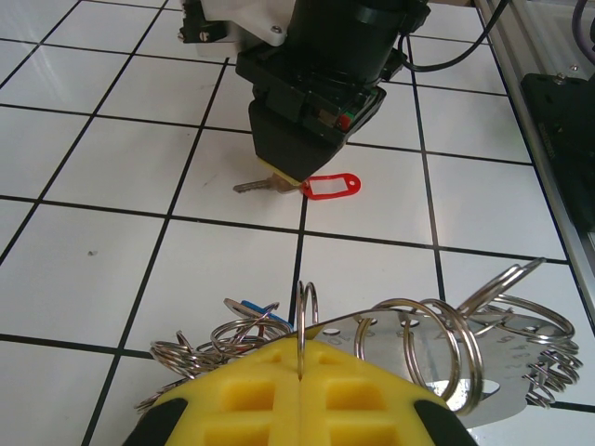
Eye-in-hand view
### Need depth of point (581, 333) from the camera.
240 millimetres

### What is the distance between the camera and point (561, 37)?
451 millimetres

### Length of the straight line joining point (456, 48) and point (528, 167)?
190 millimetres

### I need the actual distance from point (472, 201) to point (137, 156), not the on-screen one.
280 millimetres

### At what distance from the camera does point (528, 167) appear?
324 millimetres

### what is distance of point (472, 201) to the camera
299 millimetres

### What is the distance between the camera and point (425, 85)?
384 millimetres

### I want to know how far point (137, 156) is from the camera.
306 millimetres

